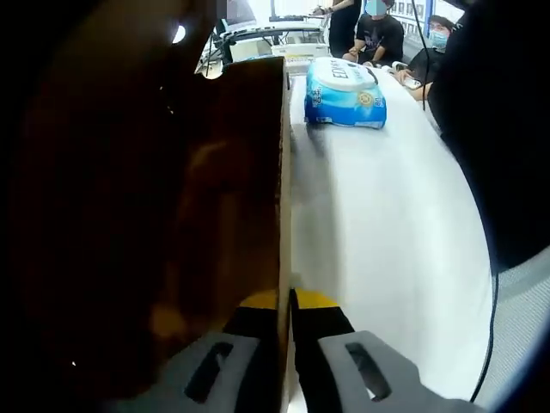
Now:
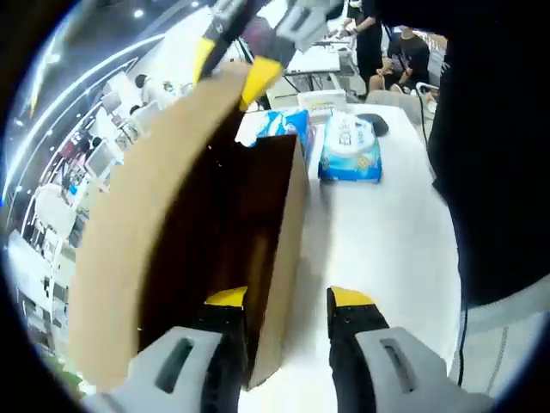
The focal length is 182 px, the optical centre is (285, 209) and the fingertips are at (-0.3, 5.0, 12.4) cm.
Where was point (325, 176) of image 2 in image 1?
[314, 117]
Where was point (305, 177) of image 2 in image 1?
[288, 120]
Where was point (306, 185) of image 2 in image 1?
[289, 129]
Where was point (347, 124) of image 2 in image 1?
[338, 63]
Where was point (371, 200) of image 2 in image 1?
[374, 148]
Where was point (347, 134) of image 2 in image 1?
[341, 70]
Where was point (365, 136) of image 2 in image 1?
[363, 74]
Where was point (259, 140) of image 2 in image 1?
[226, 68]
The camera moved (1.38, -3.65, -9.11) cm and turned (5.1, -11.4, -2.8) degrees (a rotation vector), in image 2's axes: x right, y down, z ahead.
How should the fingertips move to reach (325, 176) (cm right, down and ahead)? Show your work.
Same point in image 1: (314, 117)
Lens distortion: too large to triangulate
Estimated depth ≈ 28.2 cm
Right of the camera = (x − centre x) × depth ÷ focal length = (325 − 285) × 28.2 ÷ 182 = 6.2 cm
Down from the camera = (y − centre y) × depth ÷ focal length = (176 − 209) × 28.2 ÷ 182 = -5.1 cm
From the fingertips = (right, down, depth) − fingertips = (6.2, -5.1, 28.2) − (-0.3, 5.0, 12.4) = (6.5, -10.1, 15.8) cm
Would the fingertips close on that exact spot? no
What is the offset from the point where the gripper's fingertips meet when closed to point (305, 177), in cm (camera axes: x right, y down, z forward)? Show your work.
Same point in image 1: (288, 120)
Lens distortion: too large to triangulate
Estimated depth ≈ 27.5 cm
Right of the camera = (x − centre x) × depth ÷ focal length = (305 − 285) × 27.5 ÷ 182 = 3.0 cm
Down from the camera = (y − centre y) × depth ÷ focal length = (177 − 209) × 27.5 ÷ 182 = -4.8 cm
From the fingertips = (right, down, depth) − fingertips = (3.0, -4.8, 27.5) − (-0.3, 5.0, 12.4) = (3.3, -9.8, 15.1) cm
Would the fingertips close on that exact spot? no
